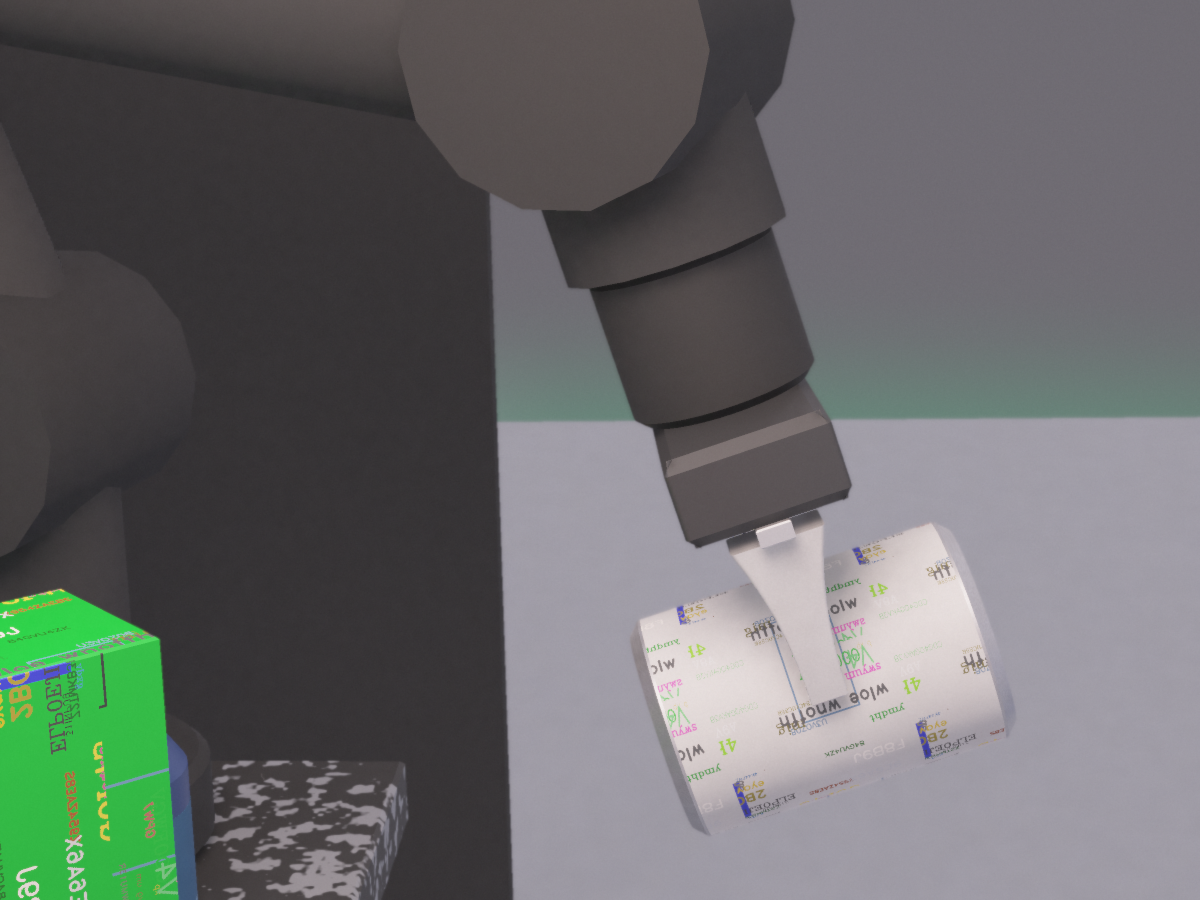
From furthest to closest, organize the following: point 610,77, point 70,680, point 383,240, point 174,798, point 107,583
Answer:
point 383,240 → point 107,583 → point 174,798 → point 610,77 → point 70,680

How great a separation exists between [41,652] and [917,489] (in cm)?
419.3

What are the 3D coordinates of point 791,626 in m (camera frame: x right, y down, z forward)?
(0.058, 0.053, 0.708)

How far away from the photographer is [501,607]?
49.22 inches

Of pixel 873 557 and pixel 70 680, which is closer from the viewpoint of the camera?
pixel 70 680

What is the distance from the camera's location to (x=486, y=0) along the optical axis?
26.58 inches

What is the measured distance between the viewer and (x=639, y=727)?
352.3 centimetres

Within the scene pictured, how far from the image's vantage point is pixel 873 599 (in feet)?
2.412

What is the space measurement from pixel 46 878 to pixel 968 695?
0.286 meters

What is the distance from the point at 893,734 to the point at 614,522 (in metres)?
3.827

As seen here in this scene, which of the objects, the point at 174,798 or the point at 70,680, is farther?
the point at 174,798

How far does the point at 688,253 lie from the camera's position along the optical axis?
69.9cm

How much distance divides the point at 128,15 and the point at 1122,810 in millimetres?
2676

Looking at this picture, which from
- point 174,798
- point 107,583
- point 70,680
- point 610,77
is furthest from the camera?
point 107,583

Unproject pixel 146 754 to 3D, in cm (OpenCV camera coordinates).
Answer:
(-12.3, 8.3, 63.6)

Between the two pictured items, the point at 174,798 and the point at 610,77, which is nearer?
the point at 610,77

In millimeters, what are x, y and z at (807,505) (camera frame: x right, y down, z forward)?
(61, 16, 689)

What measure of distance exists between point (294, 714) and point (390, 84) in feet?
2.001

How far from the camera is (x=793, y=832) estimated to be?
3146 mm

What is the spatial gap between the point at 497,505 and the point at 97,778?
0.613m

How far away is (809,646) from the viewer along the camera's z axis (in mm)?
711

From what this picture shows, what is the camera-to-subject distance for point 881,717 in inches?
28.76

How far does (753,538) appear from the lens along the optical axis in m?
0.706
